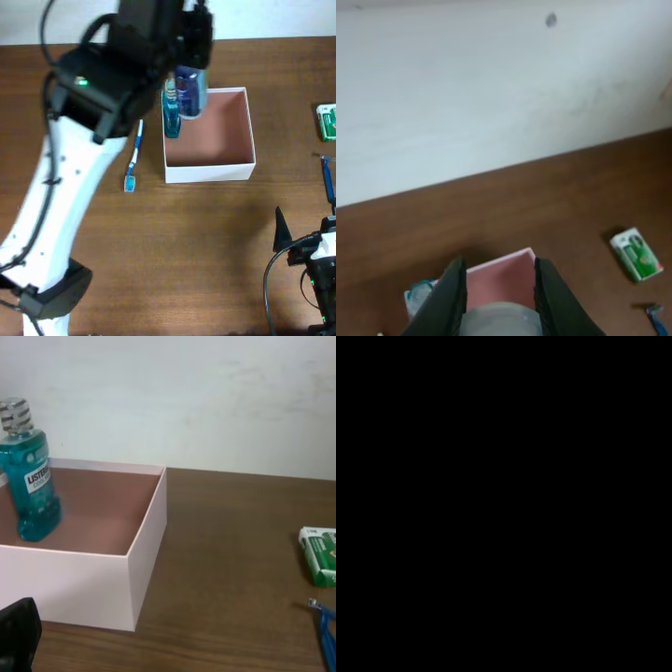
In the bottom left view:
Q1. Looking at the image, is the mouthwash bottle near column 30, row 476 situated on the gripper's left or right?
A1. left

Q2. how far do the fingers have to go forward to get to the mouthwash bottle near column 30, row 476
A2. 26.1 cm

